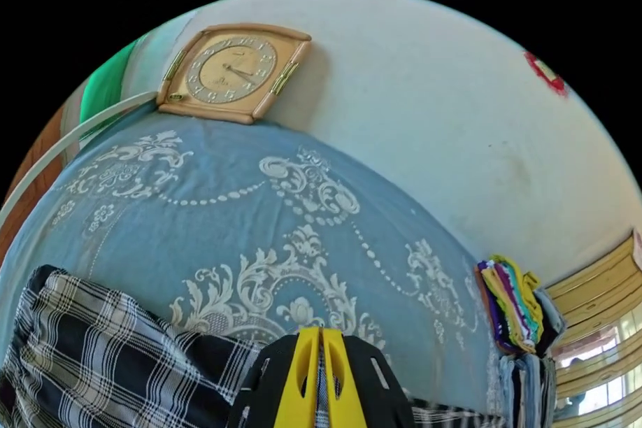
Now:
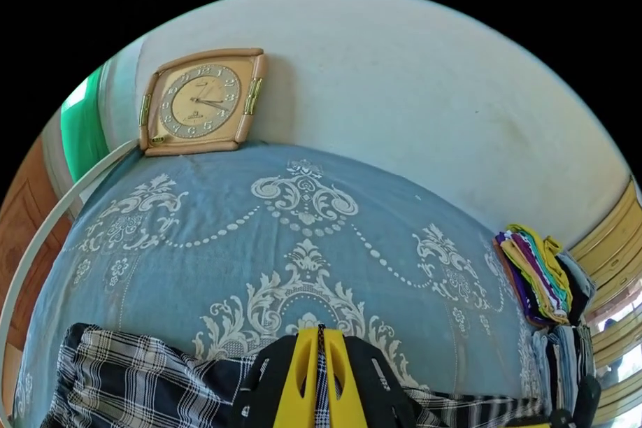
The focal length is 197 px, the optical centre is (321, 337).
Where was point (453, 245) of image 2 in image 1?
[439, 262]
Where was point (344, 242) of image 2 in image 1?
[343, 236]
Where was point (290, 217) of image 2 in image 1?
[294, 200]
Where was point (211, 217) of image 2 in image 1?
[213, 181]
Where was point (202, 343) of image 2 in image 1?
[181, 310]
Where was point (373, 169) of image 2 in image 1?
[377, 176]
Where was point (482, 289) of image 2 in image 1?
[461, 309]
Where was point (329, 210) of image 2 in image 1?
[332, 202]
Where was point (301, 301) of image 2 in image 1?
[295, 284]
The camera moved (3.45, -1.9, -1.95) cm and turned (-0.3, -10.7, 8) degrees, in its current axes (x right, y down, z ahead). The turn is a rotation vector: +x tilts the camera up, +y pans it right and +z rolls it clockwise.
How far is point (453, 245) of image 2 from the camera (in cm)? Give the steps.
In image 1: (439, 262)
Lens distortion: too large to triangulate
Depth by eye: about 48.9 cm
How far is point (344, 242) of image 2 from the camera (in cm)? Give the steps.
In image 1: (343, 236)
Lens distortion: too large to triangulate
Depth by eye: about 35.4 cm
